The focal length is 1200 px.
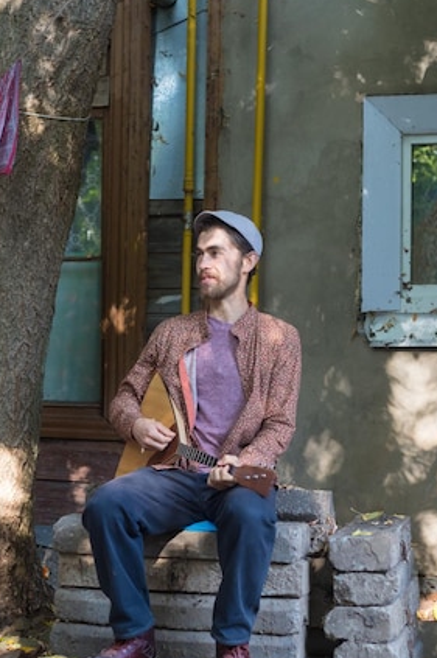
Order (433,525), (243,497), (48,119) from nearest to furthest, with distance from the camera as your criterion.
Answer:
(243,497), (48,119), (433,525)

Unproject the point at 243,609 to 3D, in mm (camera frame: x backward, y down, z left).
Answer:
(-4150, 974, -87)

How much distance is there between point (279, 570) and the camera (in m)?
4.42

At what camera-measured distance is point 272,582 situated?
14.5ft

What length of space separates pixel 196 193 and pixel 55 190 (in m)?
1.43

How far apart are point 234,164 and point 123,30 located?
1031 millimetres

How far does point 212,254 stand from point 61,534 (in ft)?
4.08

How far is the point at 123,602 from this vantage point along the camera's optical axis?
14.0ft

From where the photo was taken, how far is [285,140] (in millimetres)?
6677

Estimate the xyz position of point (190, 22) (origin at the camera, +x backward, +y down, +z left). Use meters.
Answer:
(-6.77, -1.73, 0.16)

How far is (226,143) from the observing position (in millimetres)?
6725

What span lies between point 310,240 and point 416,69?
1.10 metres

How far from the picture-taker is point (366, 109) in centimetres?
656

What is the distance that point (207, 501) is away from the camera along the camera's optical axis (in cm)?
446

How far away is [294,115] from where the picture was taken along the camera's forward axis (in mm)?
6678

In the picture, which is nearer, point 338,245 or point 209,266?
point 209,266

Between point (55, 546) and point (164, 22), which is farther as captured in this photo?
point (164, 22)

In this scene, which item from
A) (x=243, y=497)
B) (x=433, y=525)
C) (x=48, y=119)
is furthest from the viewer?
(x=433, y=525)

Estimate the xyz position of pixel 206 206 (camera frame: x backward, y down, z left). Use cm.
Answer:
(-671, -69, 7)

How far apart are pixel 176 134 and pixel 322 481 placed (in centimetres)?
213

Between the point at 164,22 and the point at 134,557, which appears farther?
the point at 164,22

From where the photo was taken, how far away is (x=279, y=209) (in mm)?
6665

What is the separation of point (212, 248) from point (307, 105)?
7.23 ft
